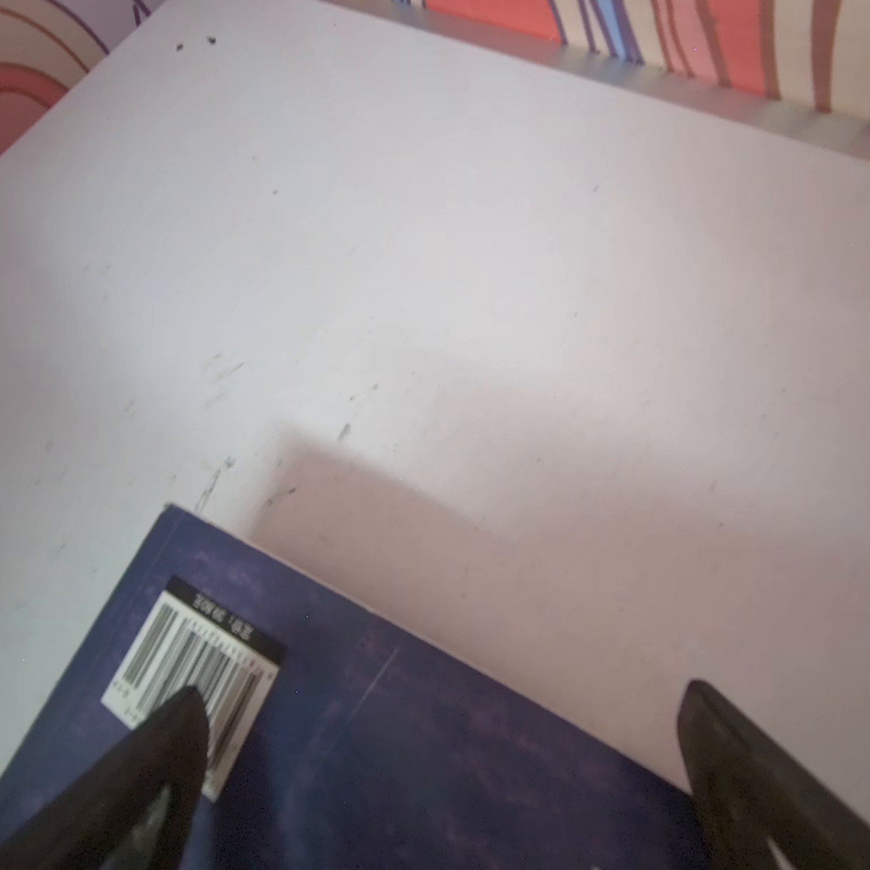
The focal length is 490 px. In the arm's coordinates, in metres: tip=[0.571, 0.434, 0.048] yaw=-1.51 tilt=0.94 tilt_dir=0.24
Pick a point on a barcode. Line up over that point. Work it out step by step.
Barcode: at (179, 657)
Going straight down, the gripper lands at: (478, 706)
Error right in the picture ~ -0.061 m
Error up in the picture ~ 0.009 m
Picture right, in the arm's axes = (cos(yaw), sin(yaw)) = (cos(-1.51), sin(-1.51)) = (0.061, -0.998)
Picture up, in the arm's axes = (-sin(yaw), cos(yaw)) = (0.998, 0.061)
Move = error right * picture right + error up * picture up = -0.061 * (0.061, -0.998) + 0.009 * (0.998, 0.061) = (0.005, 0.061) m
Target = tip + move = (0.571, 0.434) + (0.005, 0.061) = (0.576, 0.495) m
Distance to move = sqrt(0.005**2 + 0.061**2) = 0.061 m
Lined up to begin with (within 0.02 m)? 0.061 >= 0.02, so no
